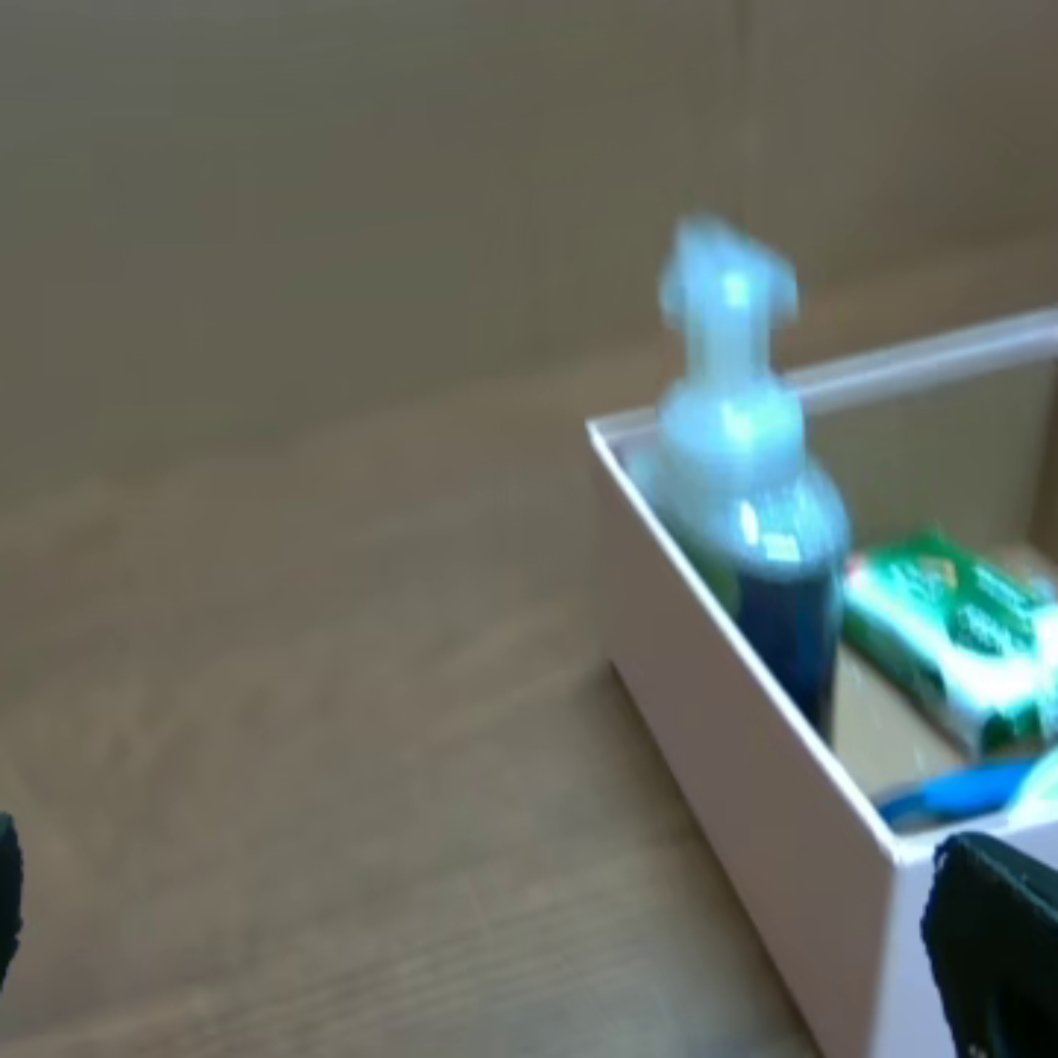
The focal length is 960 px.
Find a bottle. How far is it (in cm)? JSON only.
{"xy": [745, 498], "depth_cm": 26.5}
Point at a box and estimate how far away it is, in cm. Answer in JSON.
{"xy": [1033, 430], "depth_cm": 35.9}
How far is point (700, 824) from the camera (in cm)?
30.0
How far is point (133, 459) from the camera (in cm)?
58.2
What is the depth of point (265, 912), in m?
0.304
